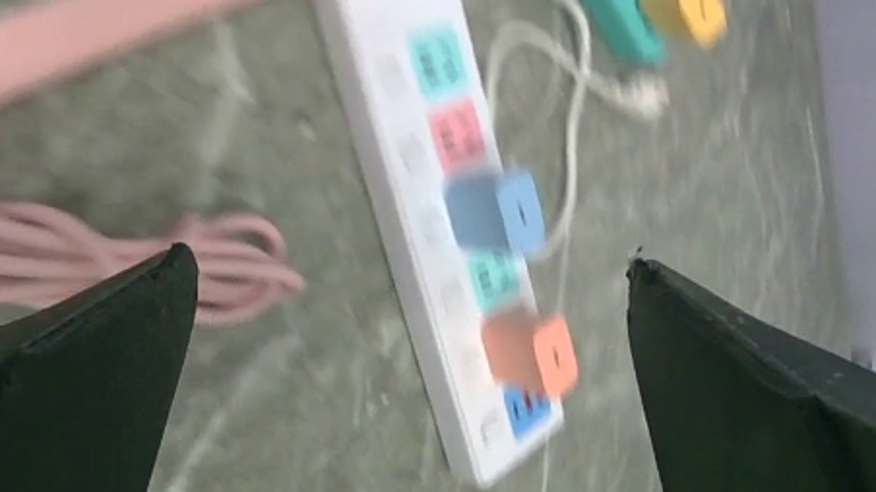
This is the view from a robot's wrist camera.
The distance from the fingertips to the white power strip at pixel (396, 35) is 25.9 cm.
To be level with the orange plug at pixel (530, 349), the gripper must still advance 10.7 cm.
The lateral correction needed for the yellow plug at pixel (685, 6) is to the right.
Centering the tool tip on the orange plug at pixel (530, 349) calls for a sideways translation of 5.3 cm right.
The remaining forward travel before the fingers are even with the yellow plug at pixel (685, 6) is 31.0 cm.
